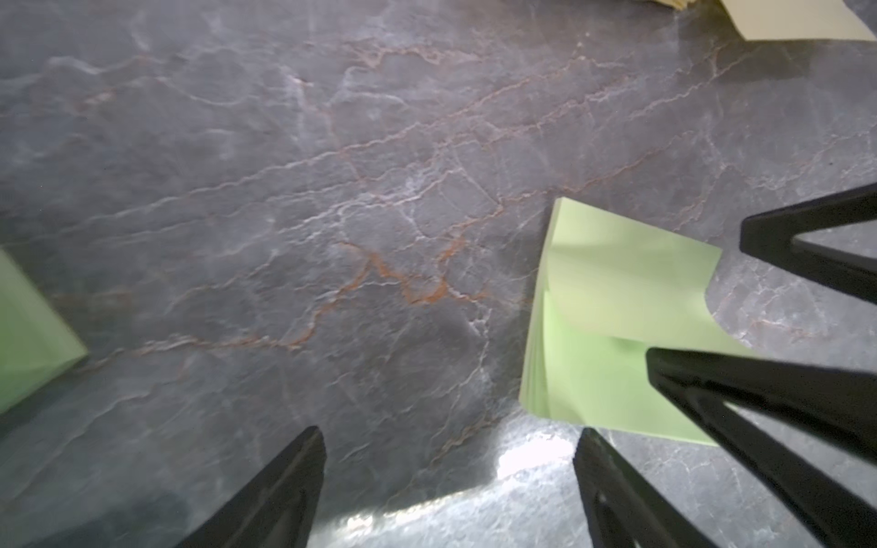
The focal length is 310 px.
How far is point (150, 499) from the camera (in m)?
0.09
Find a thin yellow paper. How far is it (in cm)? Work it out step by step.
Pixel: (626, 254)
Endpoints: (621, 429), (661, 229)
Apparent size = sqrt((661 - 621)**2 + (429 - 229)**2) = 204 px
Actual size ~ 8.1 cm
Depth = focal length * actual size / apparent size = 310 * 8.1 / 204 = 12.3 cm
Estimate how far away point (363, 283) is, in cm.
10.5
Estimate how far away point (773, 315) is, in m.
0.15
